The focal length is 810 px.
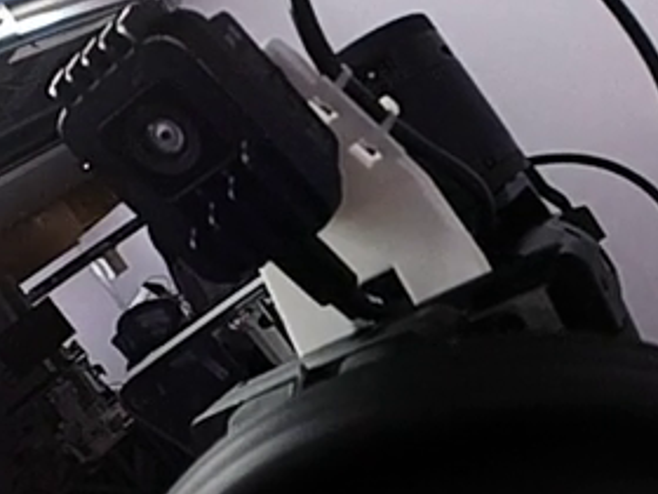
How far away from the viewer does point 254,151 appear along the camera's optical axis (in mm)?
155

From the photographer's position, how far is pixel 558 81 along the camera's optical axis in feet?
2.271

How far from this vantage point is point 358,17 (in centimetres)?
75.8

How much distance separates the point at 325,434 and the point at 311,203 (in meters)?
0.096

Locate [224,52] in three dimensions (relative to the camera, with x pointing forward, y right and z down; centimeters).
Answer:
(14.6, -2.0, -3.6)

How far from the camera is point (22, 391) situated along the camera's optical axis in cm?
341.3

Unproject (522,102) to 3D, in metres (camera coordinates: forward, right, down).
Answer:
(0.717, 0.173, -0.134)

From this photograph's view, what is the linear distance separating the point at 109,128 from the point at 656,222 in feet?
2.133

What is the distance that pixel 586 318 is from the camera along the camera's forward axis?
145 mm

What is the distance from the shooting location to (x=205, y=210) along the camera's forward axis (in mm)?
164

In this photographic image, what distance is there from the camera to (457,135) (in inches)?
9.03

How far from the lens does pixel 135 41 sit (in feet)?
0.467

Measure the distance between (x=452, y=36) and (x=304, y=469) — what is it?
695mm

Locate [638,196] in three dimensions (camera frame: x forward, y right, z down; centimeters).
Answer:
(70.6, 28.1, -5.1)

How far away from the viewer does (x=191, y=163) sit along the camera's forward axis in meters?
0.157
